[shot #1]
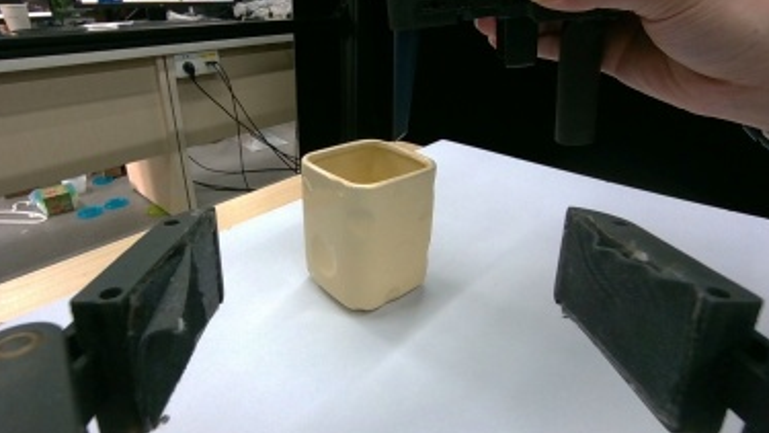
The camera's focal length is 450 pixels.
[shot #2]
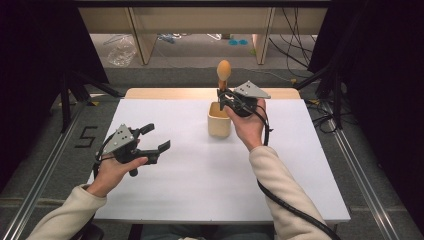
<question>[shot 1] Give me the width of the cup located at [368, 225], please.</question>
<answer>roughly 9.7 cm</answer>
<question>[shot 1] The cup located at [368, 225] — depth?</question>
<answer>Roughly 30.5 cm from the viewpoint.</answer>
